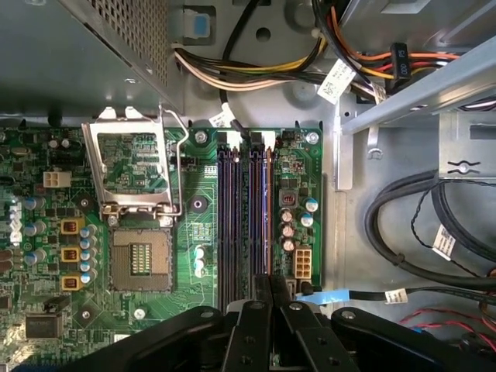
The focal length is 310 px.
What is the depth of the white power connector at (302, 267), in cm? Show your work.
True size ≈ 1.8 cm
Opposite edges: (302, 249), (302, 278)
Size in the image = 278 - 249 = 29 px
Distance from the camera = focal length · true size / size in the image = 310 · 1.8 / 29 = 19.2 cm
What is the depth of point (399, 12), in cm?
14.4
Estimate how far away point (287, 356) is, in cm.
10.3
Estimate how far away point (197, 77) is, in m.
0.21
